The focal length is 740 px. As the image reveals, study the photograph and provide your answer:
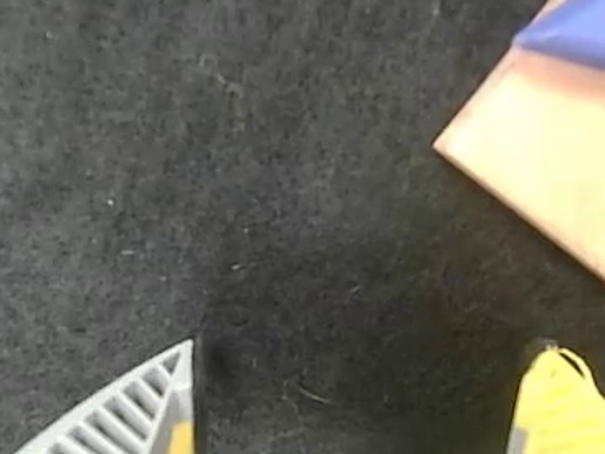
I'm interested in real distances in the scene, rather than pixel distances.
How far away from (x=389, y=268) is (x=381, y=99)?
0.03 m

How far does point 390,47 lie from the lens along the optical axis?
0.12 metres

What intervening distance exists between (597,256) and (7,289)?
96mm

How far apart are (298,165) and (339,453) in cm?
5.3

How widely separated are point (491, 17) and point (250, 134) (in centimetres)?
4.0

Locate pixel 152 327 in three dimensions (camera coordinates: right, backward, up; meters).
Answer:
(-0.026, -0.126, -0.017)

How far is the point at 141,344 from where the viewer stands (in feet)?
0.42

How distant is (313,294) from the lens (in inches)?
4.94

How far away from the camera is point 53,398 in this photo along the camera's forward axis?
0.13 meters

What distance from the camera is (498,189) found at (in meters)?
0.12

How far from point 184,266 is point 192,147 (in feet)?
0.07

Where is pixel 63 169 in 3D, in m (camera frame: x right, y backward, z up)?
(-0.038, -0.119, 0.009)

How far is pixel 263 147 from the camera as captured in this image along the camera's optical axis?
11.9cm

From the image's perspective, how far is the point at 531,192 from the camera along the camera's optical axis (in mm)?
116

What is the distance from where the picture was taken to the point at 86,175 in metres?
0.12

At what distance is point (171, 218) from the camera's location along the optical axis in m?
0.12

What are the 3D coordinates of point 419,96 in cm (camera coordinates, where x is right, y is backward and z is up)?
(1.8, -11.8, 2.0)

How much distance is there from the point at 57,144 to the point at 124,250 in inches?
0.79
